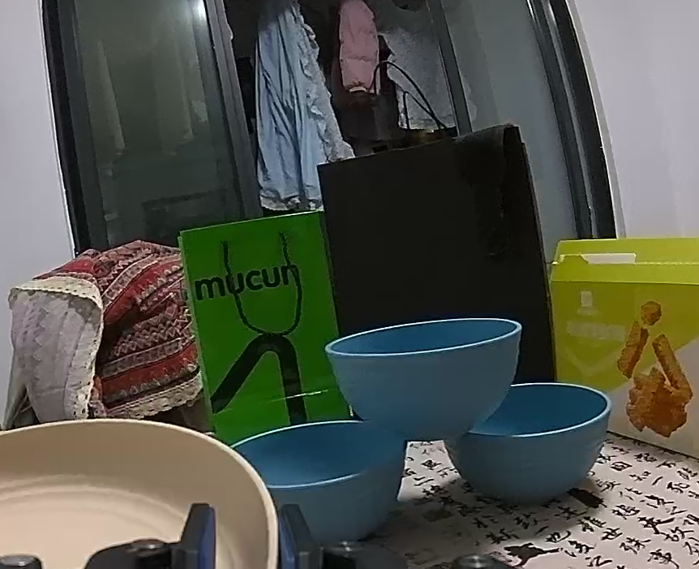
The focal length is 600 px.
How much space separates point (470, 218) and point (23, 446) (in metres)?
0.568

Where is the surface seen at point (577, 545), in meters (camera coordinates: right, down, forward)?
(0.166, 0.171, 0.370)

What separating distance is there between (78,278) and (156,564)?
3.977 feet

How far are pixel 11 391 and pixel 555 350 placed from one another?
3.820 feet

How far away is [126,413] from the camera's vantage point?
1.160m

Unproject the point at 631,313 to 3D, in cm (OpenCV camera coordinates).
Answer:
(27.6, 1.9, 54.3)

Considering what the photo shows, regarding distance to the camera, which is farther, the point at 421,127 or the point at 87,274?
the point at 421,127

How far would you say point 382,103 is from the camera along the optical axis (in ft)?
10.329

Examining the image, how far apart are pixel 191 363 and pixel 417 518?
85.6cm

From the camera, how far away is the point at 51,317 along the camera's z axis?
113.8cm

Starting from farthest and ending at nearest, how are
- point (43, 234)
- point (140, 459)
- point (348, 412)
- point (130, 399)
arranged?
point (43, 234) > point (130, 399) > point (348, 412) > point (140, 459)

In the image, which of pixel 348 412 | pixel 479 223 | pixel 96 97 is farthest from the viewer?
pixel 96 97

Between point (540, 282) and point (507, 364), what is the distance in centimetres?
27.1

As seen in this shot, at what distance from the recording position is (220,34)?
2.213 meters

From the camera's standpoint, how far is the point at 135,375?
1.173 metres

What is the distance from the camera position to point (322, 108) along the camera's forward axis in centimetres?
284.1

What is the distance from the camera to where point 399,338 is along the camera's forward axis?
51.7 cm

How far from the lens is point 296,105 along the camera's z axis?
281.2 cm

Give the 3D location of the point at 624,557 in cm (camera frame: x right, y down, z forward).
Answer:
(19.2, 17.0, 34.3)

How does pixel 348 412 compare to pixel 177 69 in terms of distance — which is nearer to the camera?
pixel 348 412

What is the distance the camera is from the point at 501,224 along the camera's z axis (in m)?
0.662

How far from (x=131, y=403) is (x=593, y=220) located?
233.8 cm
